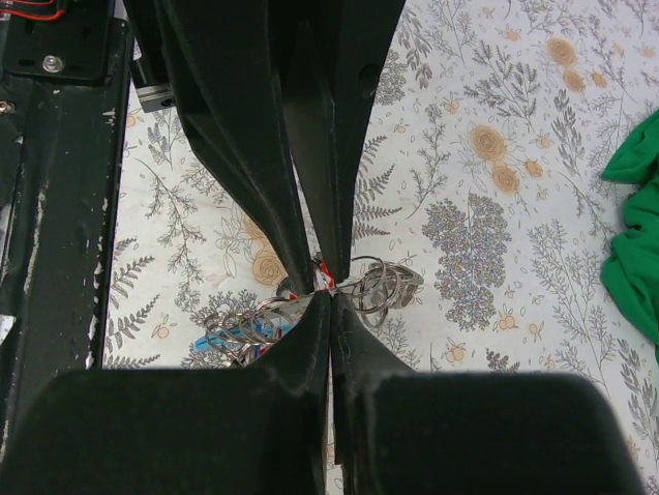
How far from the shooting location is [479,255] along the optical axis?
36.4 cm

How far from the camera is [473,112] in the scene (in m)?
0.41

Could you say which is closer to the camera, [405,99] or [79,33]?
[79,33]

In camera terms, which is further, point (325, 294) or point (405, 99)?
point (405, 99)

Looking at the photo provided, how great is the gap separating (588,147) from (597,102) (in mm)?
69

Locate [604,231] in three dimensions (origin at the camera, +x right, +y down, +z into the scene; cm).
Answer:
(28.0, -1.6, 40.5)

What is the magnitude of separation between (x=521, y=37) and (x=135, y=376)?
55.1 cm

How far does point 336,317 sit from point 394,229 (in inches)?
9.68

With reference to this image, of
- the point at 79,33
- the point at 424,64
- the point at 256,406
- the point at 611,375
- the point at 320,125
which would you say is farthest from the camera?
the point at 424,64

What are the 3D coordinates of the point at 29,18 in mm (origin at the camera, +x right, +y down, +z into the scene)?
(-239, -183, 324)

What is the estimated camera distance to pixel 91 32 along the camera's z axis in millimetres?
335

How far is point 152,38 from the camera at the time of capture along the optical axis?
0.13 meters

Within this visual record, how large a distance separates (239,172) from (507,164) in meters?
0.33

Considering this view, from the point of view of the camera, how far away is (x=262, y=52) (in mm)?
96

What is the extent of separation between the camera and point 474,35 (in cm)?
44.6

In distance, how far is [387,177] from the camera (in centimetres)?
36.7

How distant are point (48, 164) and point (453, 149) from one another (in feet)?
1.13

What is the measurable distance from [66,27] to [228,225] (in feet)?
0.69

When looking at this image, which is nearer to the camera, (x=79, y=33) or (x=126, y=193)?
(x=126, y=193)

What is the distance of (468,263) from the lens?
1.178 feet

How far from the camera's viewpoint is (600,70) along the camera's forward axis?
1.561 ft

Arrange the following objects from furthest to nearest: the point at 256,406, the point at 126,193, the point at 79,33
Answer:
the point at 79,33 → the point at 126,193 → the point at 256,406

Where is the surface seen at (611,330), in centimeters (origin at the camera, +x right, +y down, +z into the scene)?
(26.5, 7.8, 37.2)
